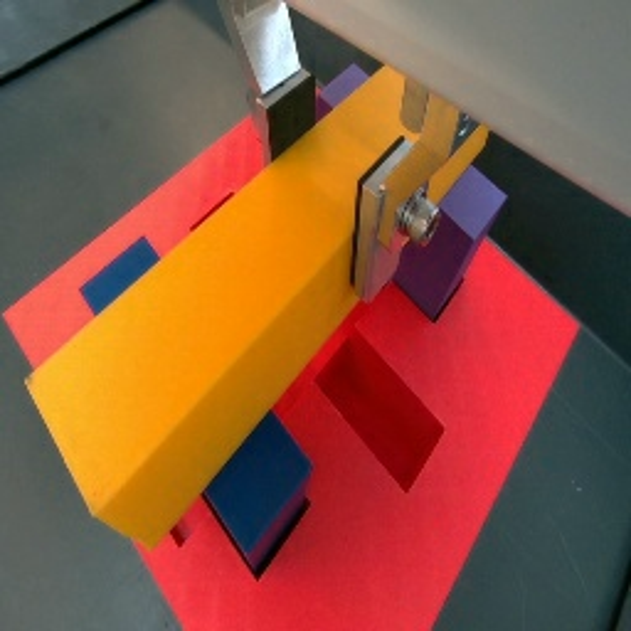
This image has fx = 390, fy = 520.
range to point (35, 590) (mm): 202
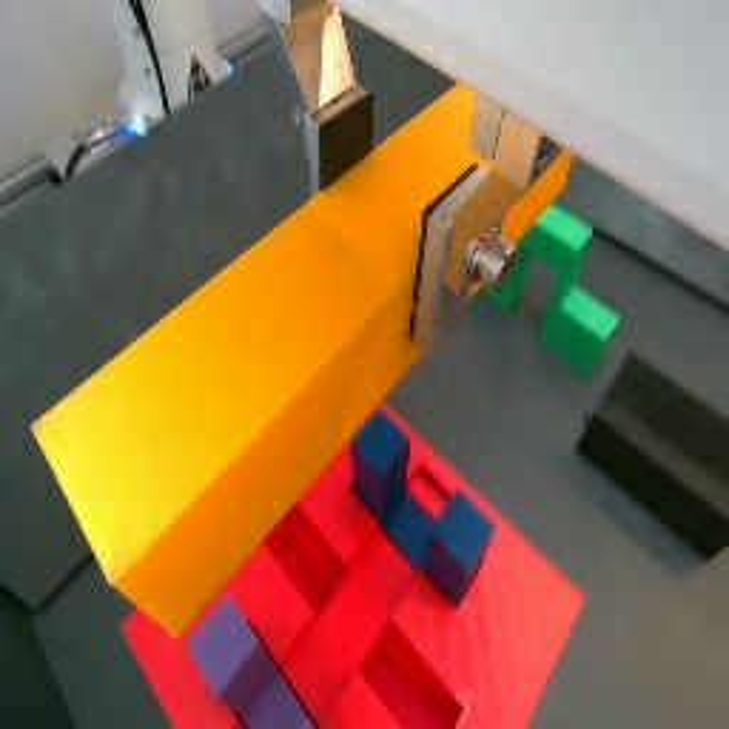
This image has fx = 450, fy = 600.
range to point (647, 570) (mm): 365
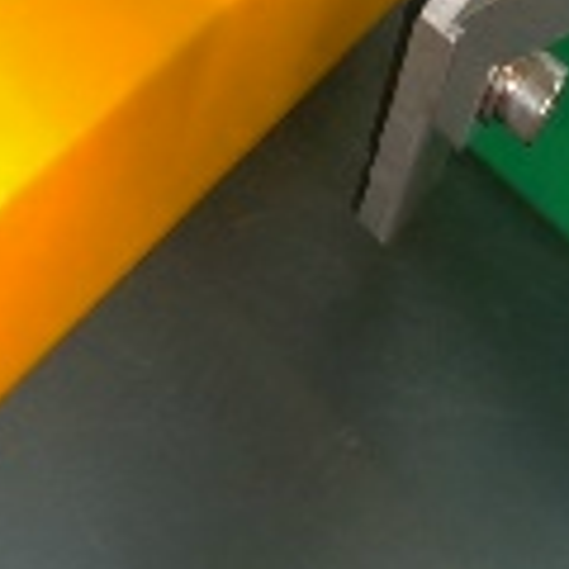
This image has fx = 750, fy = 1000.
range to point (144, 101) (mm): 120
